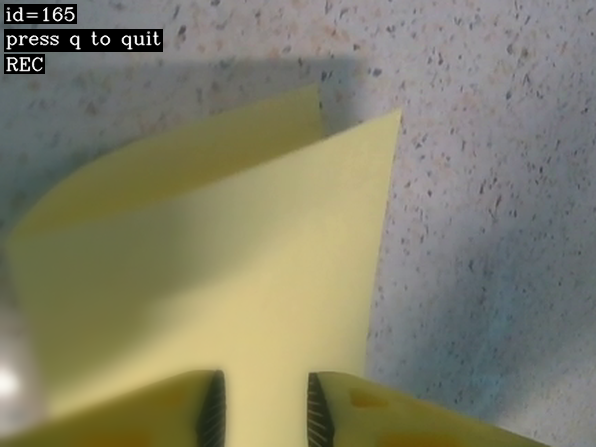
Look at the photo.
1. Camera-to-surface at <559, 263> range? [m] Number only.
0.286
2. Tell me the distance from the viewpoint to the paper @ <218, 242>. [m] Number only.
0.132
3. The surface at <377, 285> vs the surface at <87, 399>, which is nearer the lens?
surface at <87, 399>
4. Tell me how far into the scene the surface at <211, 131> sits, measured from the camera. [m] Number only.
0.123
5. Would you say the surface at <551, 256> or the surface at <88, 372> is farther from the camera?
surface at <551, 256>
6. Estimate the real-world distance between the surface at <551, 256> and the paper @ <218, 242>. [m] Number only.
0.206
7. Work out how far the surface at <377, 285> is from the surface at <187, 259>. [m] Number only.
0.078
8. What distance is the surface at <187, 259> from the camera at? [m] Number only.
0.127
